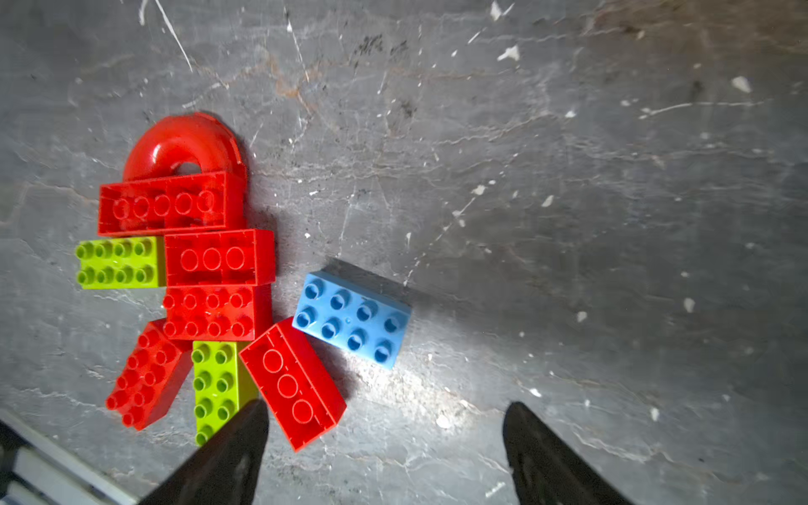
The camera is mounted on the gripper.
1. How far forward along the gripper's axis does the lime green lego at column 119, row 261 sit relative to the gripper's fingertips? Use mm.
~107 mm.
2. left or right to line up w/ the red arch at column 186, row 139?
Left.
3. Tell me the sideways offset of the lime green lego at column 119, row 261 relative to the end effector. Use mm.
177 mm to the left.
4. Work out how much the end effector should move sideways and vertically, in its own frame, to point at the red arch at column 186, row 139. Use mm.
128 mm to the left / 67 mm up.
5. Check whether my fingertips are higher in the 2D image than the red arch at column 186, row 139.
No.
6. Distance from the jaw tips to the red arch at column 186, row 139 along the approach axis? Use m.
~0.136 m.
